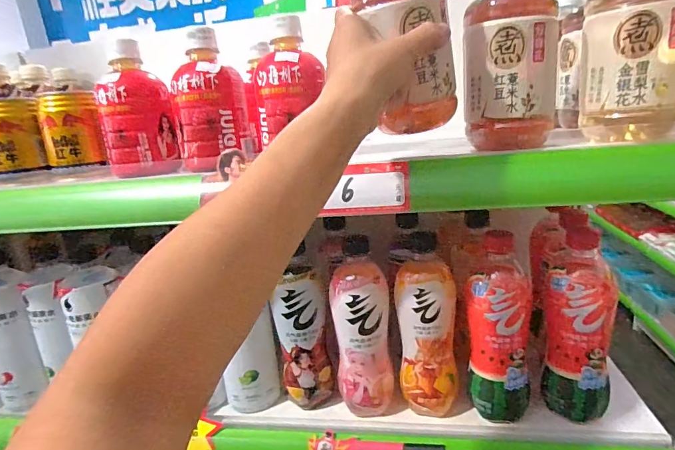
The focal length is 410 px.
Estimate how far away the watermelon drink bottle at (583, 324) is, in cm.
43.0
